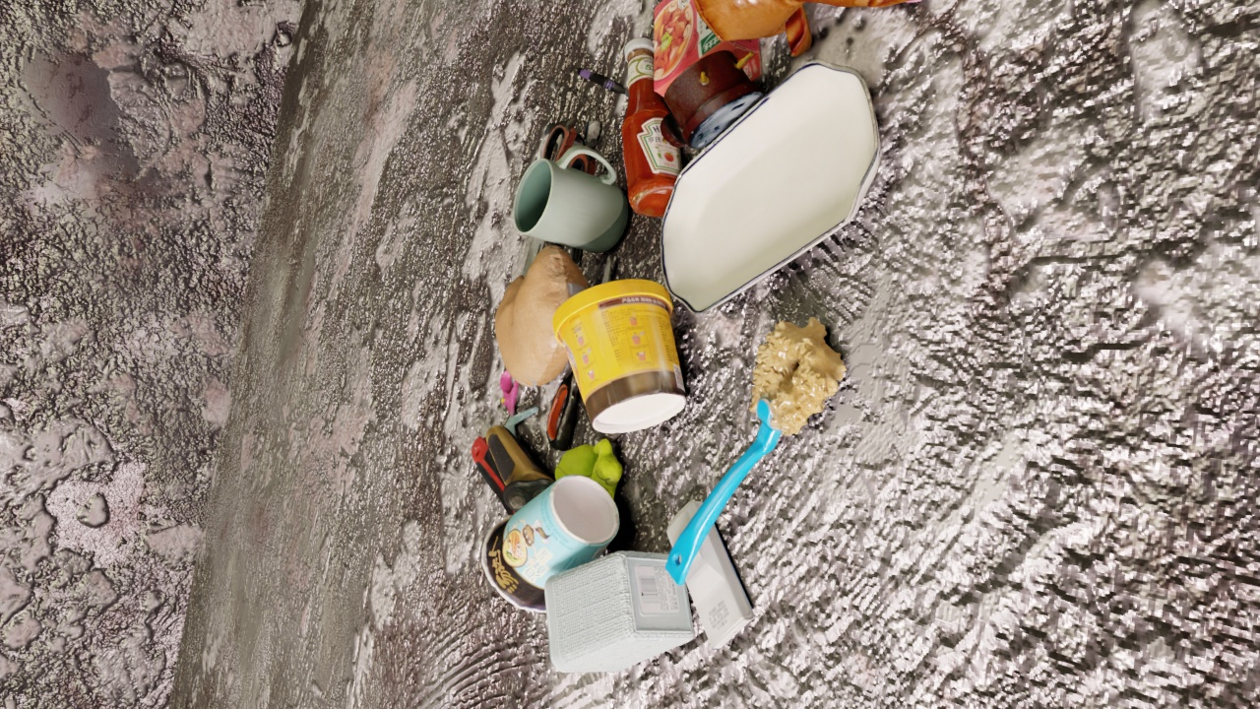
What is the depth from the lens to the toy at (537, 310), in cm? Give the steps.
Opposite edges: (557, 245), (520, 384)
Physical span parallel to the image plane ≈ 16.5 cm
Apparent span = √((557 − 520)² + (384 − 245)²) = 144 px
Focal length ≈ 900 px
Distance = focal length × physical span ÷ apparent span = 900 × 16.5 ÷ 144 = 103.1 cm
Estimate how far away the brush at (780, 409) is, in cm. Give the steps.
Opposite edges: (836, 350), (666, 569)
Physical span parallel to the image plane ≈ 22.9 cm
Apparent span = √((836 − 666)² + (569 − 350)²) = 277 px
Distance = focal length × physical span ÷ apparent span = 900 × 22.9 ÷ 277 = 74.4 cm
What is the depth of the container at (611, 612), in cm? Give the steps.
Opposite edges: (546, 612), (691, 612)
Physical span parallel to the image plane ≈ 13.3 cm
Apparent span = 691 − 546 = 145 px
Distance = focal length × physical span ÷ apparent span = 900 × 13.3 ÷ 145 = 82.6 cm
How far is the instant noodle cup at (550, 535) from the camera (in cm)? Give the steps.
Opposite edges: (600, 484), (495, 590)
Physical span parallel to the image plane ≈ 15.0 cm
Apparent span = √((600 − 495)² + (590 − 484)²) = 149 px
Distance = focal length × physical span ÷ apparent span = 900 × 15.0 ÷ 149 = 90.6 cm
